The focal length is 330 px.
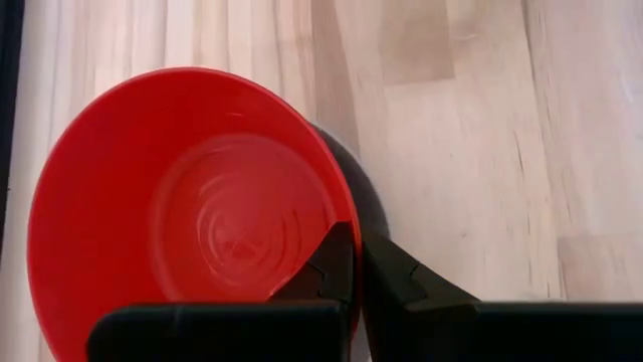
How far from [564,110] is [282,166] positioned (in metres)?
0.183

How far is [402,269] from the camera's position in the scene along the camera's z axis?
0.235ft

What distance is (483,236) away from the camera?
0.198 meters

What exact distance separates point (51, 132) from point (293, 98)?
0.195 meters

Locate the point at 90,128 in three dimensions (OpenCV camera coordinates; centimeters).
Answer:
(-9.3, -2.2, 12.8)

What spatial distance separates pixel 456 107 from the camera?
0.213 meters

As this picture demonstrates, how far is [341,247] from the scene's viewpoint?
0.084m

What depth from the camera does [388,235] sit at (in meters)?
0.205

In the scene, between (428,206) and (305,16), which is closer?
(428,206)

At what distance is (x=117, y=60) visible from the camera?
0.257 m

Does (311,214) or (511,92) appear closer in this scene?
(311,214)

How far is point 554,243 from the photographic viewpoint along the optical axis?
0.629 feet

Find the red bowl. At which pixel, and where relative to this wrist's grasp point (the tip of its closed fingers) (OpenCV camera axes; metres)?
(191, 205), offset (-0.073, -0.009, 0.045)

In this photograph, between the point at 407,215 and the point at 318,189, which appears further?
the point at 407,215

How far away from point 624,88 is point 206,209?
0.257 m

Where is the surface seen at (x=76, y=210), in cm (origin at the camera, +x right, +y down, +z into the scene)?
(-10.3, 1.1, 13.4)

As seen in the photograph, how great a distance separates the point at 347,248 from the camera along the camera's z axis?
0.275 ft

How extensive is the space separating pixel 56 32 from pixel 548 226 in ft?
1.302
